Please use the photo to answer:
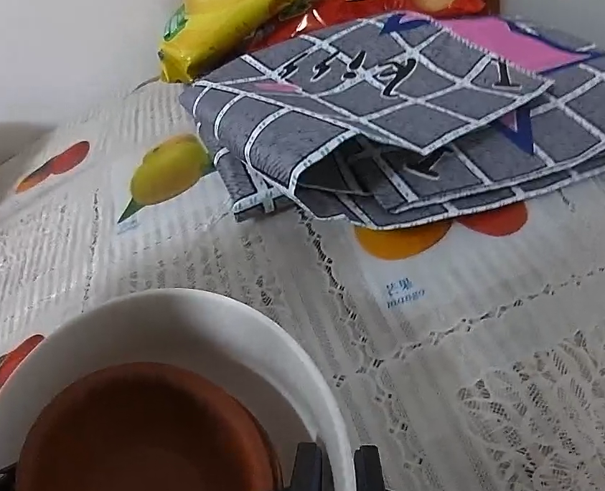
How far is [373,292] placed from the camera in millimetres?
180

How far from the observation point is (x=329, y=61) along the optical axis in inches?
10.25

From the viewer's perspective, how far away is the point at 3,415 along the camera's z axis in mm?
115

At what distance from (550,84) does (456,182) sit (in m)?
0.104

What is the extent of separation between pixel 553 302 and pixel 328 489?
0.397 feet

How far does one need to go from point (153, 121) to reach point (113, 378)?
0.961 ft

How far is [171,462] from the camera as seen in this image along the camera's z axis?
0.360 feet

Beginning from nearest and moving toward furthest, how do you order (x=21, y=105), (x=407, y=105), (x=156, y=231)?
(x=407, y=105) → (x=156, y=231) → (x=21, y=105)

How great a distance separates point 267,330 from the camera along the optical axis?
0.117m

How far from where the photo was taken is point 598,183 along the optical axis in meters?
0.195

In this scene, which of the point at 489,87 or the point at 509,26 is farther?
the point at 509,26

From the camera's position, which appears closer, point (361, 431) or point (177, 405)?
point (177, 405)

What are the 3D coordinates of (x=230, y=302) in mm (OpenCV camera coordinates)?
(-21, 16, 124)

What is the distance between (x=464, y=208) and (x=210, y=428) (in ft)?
0.452

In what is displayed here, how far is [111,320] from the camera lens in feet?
0.436

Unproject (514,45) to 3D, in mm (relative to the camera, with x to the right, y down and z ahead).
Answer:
(131, -139, 246)

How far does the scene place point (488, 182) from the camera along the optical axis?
18.8 cm

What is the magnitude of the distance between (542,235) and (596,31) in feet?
1.094

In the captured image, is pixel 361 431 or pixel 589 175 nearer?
pixel 361 431

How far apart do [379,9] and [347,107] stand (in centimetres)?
16.0

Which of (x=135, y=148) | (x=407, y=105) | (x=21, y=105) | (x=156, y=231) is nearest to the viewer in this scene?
(x=407, y=105)

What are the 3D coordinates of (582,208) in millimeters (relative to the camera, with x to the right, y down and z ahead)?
(135, -25, 187)

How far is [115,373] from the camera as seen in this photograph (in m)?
0.118
